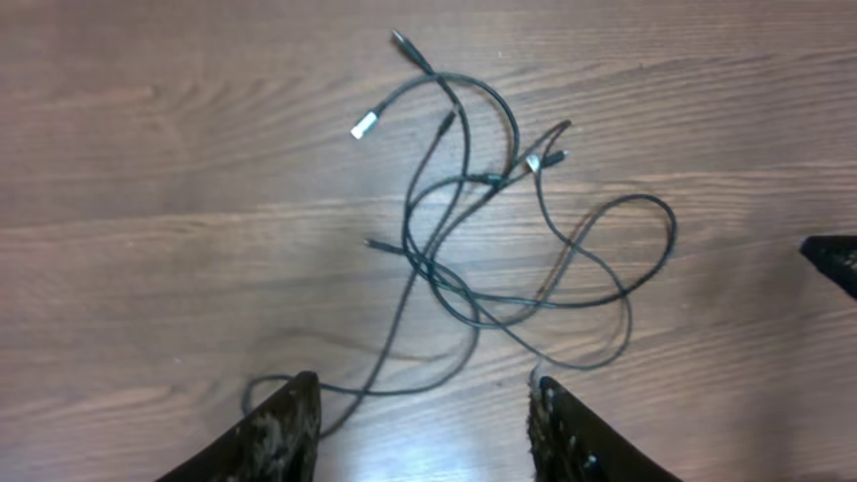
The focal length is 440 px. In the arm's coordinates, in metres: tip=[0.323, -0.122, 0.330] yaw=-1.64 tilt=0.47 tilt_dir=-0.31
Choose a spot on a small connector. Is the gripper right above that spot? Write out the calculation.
Small connector: pixel (367, 122)
Going straight down, the gripper lands at: (387, 275)
Gap right in the picture ≈ -0.020 m
Gap up in the picture ≈ 0.151 m
Picture right, in the arm's axes = (cos(yaw), sin(yaw)) = (cos(-1.64), sin(-1.64)) = (-0.069, -0.998)
Picture up, in the arm's axes = (-sin(yaw), cos(yaw)) = (0.998, -0.069)
Move = gap right · picture right + gap up · picture up = -0.020 · (-0.069, -0.998) + 0.151 · (0.998, -0.069) = (0.152, 0.010) m
Goal = tip + move = (0.323, -0.122) + (0.152, 0.010) = (0.475, -0.112) m
Distance to move = √(0.152² + 0.010²) = 0.152 m
Lined up (within 0.02 m)? 0.152 ≥ 0.02, so no
